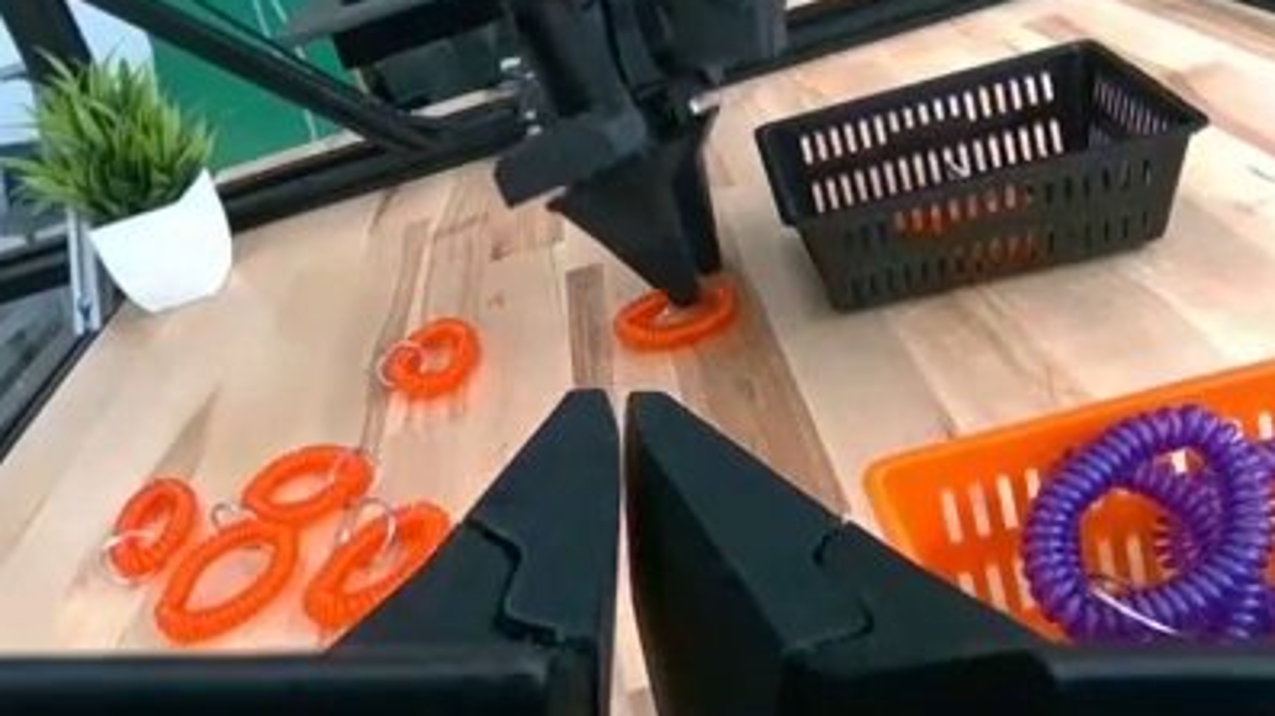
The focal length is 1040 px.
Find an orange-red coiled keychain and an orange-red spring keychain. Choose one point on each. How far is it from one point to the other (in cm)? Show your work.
Orange-red coiled keychain: pixel (403, 534), depth ≈ 38.8 cm
Orange-red spring keychain: pixel (653, 325), depth ≈ 47.1 cm
Gap in the image plane ≈ 12.5 cm
Depth gap = 47.1 − 38.8 = 8.3 cm
Total distance = √(gap in the image plane² + depth gap²) = √(12.5² + 8.3²) = 15.0 cm
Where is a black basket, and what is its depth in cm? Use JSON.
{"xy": [904, 203], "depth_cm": 40.3}
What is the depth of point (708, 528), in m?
0.07
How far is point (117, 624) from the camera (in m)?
0.40
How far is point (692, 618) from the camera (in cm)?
7.6
